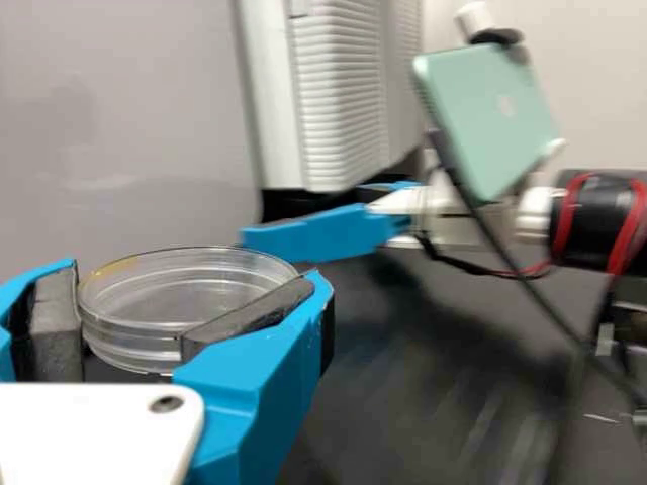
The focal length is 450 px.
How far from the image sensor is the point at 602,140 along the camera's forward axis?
31.27 inches

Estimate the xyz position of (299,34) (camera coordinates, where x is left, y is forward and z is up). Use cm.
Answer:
(2.1, 46.3, 20.7)

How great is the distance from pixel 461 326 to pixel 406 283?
6.9 cm

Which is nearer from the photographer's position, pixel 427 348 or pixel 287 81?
pixel 427 348

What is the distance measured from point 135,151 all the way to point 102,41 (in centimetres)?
8.2

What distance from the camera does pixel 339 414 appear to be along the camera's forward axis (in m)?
0.25

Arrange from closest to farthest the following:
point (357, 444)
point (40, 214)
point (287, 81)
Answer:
point (357, 444) → point (40, 214) → point (287, 81)

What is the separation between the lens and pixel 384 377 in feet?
0.90

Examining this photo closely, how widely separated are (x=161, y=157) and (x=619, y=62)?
2.475 feet

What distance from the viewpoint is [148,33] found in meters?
0.36

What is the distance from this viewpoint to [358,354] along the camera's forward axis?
29.4 centimetres

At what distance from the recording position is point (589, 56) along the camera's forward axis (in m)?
0.76

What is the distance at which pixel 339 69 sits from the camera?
0.48m

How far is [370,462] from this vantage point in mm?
218

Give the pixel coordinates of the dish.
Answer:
(167, 302)

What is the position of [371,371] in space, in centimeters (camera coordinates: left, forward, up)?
(-3.2, 28.0, -8.1)

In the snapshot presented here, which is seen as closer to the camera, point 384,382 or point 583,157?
point 384,382

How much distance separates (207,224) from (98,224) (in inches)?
4.54
